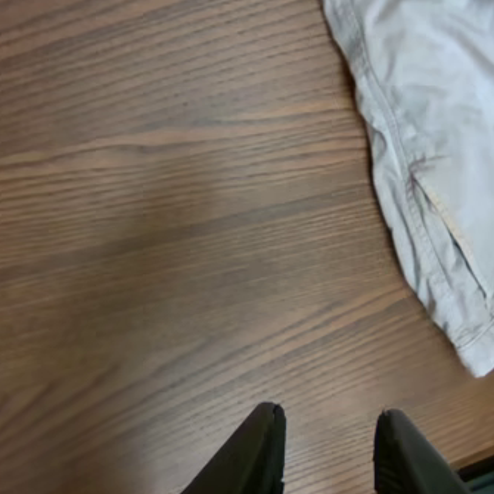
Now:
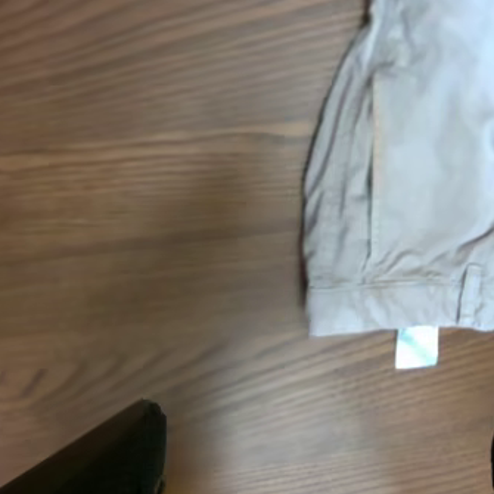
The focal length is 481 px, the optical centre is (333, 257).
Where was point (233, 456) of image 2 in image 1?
[144, 480]
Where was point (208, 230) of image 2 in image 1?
[81, 251]
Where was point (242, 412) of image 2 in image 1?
[147, 433]
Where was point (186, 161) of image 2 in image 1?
[45, 182]
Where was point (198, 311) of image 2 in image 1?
[82, 337]
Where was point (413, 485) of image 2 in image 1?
[337, 479]
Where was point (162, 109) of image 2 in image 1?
[10, 130]
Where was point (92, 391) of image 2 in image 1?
out of view
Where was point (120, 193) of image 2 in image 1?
out of view
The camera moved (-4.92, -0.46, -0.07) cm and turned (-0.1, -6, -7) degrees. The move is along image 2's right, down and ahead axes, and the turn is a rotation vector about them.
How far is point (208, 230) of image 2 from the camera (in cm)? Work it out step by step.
Match in image 1: (81, 251)
Lens distortion: small
Without the rotation = (81, 251) rotated by (0.1, 6, 7) degrees = (144, 224)
Parallax in x = 144 - 208 = -64 px
Pixels from centre = 144 - 333 = -189 px
Depth = (focal length × move right - pixels from centre × move ahead) / parallax = (481 × (-4.92) - (-189) × (-0.07)) / (-64) = (-2366.52 - 13.23) / (-64) = -2379.75 / (-64) = 37.2 cm
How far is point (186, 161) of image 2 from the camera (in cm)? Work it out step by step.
Match in image 1: (45, 182)
Lens distortion: small
Without the rotation = (45, 182) rotated by (0.1, 6, 7) degrees = (120, 155)
Parallax in x = 120 - 186 = -66 px
Pixels from centre = 120 - 333 = -213 px
Depth = (focal length × move right - pixels from centre × move ahead) / parallax = (481 × (-4.92) - (-213) × (-0.07)) / (-66) = (-2366.52 - 14.91) / (-66) = -2381.43 / (-66) = 36.1 cm
